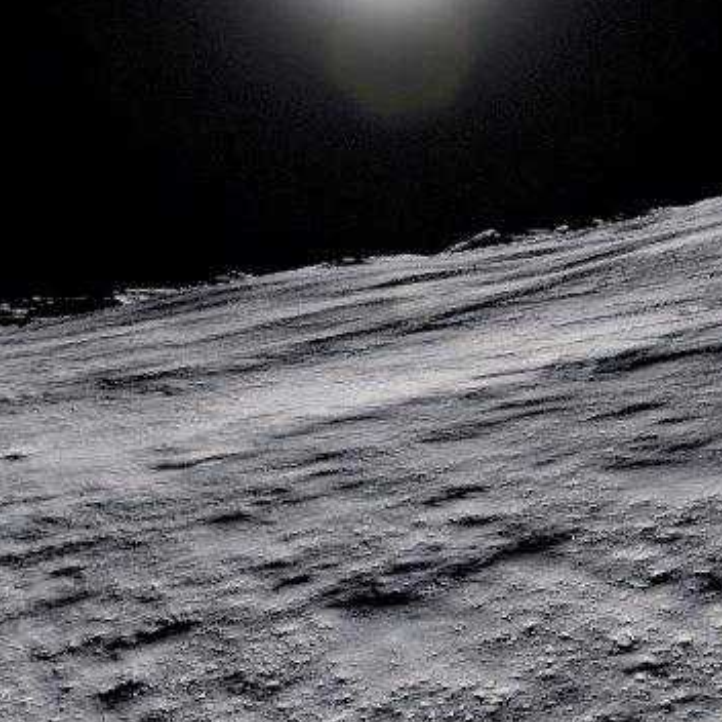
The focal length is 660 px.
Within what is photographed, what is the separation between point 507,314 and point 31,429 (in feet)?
60.3

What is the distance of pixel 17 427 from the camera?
24203 mm

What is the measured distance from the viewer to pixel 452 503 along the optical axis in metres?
8.55

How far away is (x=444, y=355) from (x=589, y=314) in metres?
5.54

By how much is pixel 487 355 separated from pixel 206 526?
1231 cm

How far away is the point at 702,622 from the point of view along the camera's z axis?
4715 millimetres

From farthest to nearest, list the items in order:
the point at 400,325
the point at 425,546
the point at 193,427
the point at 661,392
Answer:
1. the point at 400,325
2. the point at 193,427
3. the point at 661,392
4. the point at 425,546

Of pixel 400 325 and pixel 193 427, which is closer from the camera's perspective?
pixel 193 427

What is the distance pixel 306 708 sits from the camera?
16.3 ft

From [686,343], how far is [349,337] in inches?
787

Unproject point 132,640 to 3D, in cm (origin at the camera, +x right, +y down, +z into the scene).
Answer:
(-234, 293, 685)

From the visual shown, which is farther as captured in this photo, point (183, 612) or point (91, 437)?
point (91, 437)

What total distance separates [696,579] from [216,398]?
19496mm

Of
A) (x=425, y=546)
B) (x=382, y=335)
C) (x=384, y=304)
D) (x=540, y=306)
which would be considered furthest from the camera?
(x=384, y=304)

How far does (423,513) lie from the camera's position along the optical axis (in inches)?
332

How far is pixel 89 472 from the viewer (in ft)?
51.2

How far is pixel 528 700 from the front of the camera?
4.39 m

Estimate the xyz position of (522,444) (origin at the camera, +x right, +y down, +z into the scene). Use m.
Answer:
(2.68, 1.40, 10.51)

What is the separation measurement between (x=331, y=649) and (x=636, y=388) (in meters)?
8.87

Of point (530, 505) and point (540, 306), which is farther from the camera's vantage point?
point (540, 306)

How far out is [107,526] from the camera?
36.5 feet

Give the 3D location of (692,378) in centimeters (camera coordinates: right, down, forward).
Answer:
(636, 36, 1200)

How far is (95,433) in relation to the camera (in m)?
20.7
